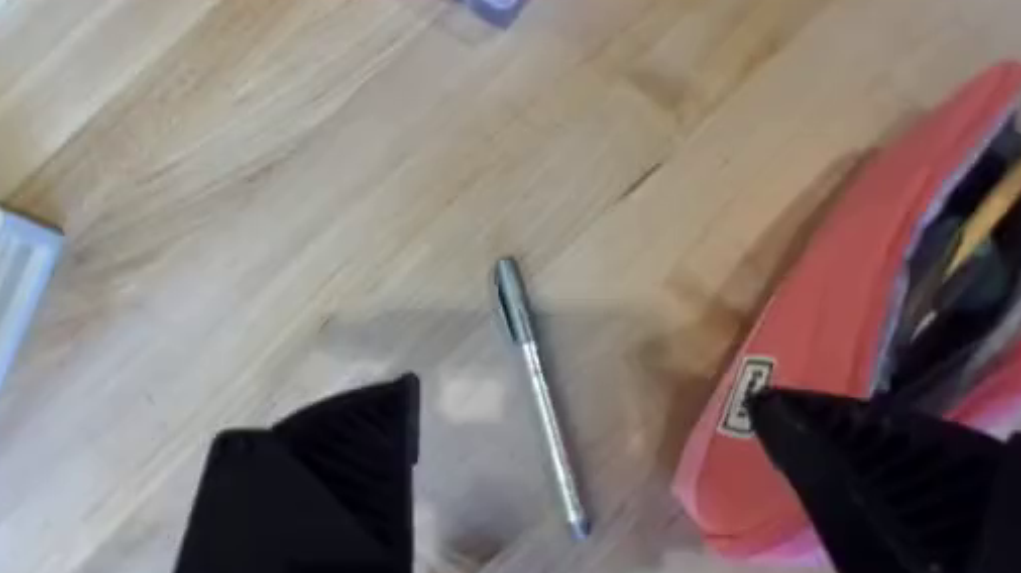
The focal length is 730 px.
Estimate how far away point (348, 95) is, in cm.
39.2
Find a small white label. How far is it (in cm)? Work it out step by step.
Position in the image: (759, 366)
Endpoints: (734, 437), (758, 356)
Size in the image = sqrt((758 - 734)^2 + (437 - 356)^2) = 84 px
True size ≈ 3.8 cm
Depth = focal length * true size / size in the image = 730 * 3.8 / 84 = 33.0 cm
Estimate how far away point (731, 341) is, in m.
0.366
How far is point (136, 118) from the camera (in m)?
0.401
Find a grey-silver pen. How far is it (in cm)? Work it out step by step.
Position in the image: (513, 297)
Endpoints: (502, 261), (578, 537)
Size in the image = sqrt((578 - 502)^2 + (537 - 261)^2) = 286 px
True size ≈ 14.1 cm
Depth = focal length * true size / size in the image = 730 * 14.1 / 286 = 36.0 cm
